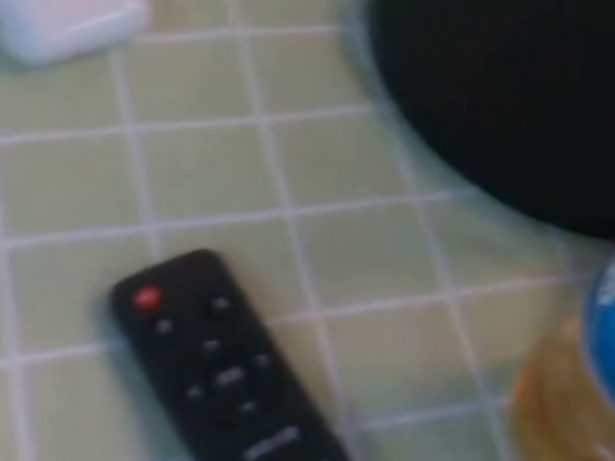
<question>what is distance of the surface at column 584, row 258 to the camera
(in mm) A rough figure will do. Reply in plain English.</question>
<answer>Looks like 450 millimeters.</answer>
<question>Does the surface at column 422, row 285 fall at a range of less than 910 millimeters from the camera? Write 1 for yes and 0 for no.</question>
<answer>1</answer>
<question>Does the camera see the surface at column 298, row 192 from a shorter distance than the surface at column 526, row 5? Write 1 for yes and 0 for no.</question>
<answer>1</answer>
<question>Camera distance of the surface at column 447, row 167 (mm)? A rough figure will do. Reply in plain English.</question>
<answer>It's about 458 millimeters away.</answer>
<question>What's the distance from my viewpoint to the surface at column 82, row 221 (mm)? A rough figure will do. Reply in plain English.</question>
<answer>About 409 millimeters from the camera.</answer>
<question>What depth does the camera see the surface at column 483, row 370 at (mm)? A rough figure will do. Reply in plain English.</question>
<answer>414 millimeters or so.</answer>
